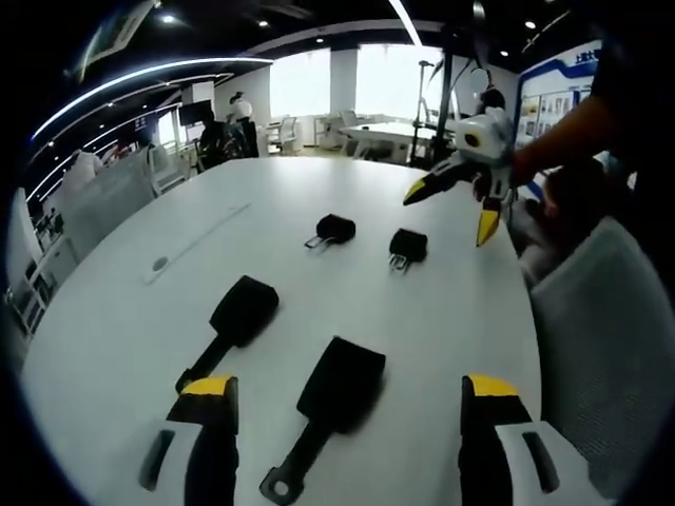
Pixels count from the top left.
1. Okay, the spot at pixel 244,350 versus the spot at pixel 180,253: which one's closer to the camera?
The spot at pixel 244,350 is closer.
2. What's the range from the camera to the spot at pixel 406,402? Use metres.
About 0.162 meters.
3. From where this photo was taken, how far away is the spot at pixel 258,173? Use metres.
0.637 meters or so.
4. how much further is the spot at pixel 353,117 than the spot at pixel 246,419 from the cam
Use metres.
The spot at pixel 353,117 is farther by 2.253 meters.
